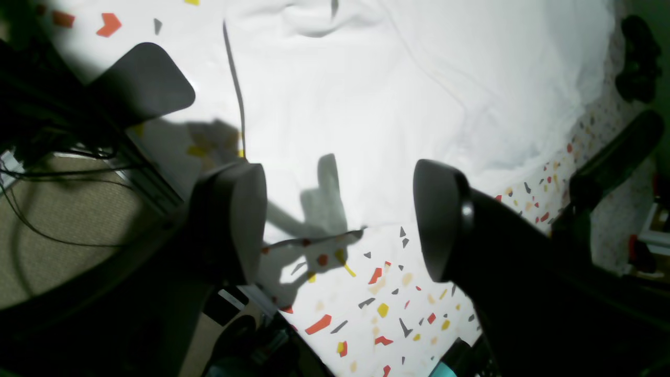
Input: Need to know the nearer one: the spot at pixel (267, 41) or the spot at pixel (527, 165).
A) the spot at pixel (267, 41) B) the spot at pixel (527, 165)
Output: A
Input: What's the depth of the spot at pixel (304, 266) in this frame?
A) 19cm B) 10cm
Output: A
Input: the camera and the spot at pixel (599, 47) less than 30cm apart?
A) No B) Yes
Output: A
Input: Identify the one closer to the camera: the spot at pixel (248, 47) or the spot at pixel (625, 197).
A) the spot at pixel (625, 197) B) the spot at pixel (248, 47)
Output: B
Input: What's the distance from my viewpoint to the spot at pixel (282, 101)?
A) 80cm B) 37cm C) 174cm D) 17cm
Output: D
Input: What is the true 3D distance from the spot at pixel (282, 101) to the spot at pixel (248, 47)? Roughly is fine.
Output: 3cm.
